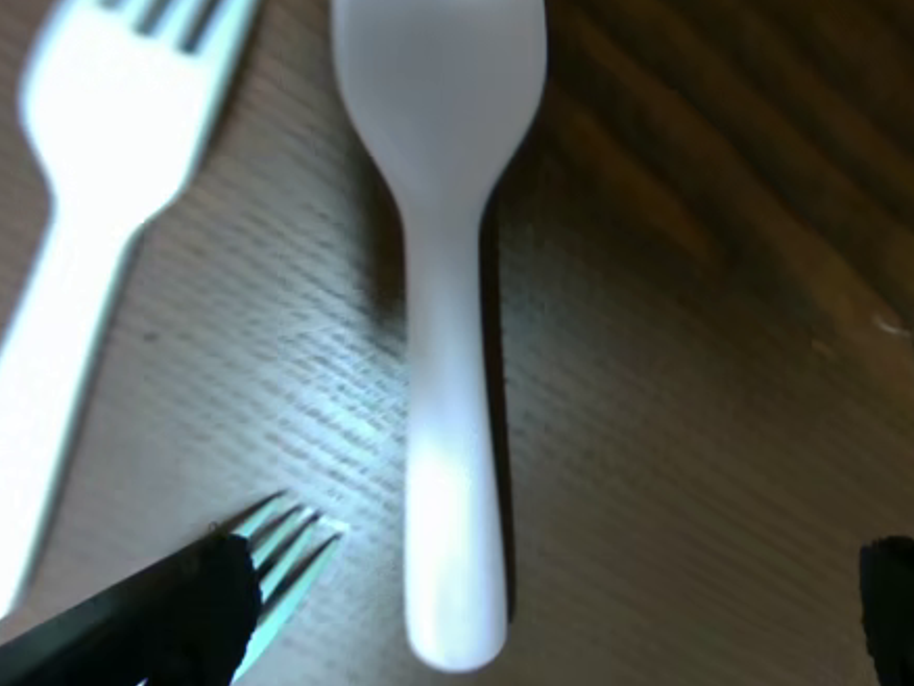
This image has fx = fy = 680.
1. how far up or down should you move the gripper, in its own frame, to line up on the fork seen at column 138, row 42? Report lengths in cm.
up 6.7
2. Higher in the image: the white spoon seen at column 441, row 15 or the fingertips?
the white spoon seen at column 441, row 15
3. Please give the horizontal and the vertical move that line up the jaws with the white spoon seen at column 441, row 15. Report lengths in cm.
left 1.7 and up 7.0
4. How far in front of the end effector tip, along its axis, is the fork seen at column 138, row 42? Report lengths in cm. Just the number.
4.8
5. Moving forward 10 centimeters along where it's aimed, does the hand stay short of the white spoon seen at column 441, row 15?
no
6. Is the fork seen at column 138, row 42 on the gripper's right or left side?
left
